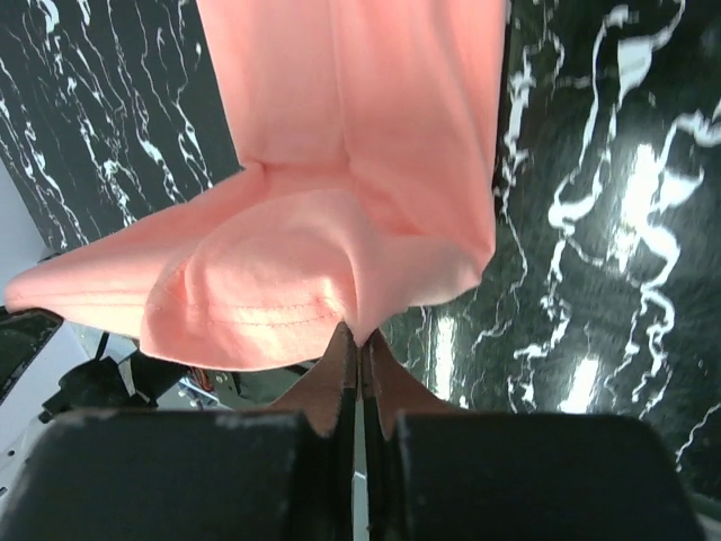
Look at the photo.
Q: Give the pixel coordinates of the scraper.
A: not in this picture
Q: Between the cloth seen at <349, 147> and the spot at pixel <214, 174>, which is at greater depth?
A: the spot at pixel <214, 174>
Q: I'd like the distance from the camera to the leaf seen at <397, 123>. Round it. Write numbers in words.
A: leaf not visible
Q: Any idea how far the spot at pixel <349, 182> is from the spot at pixel <588, 71>? A rough figure will do. Write numbers in words.
A: one hundred forty-two millimetres
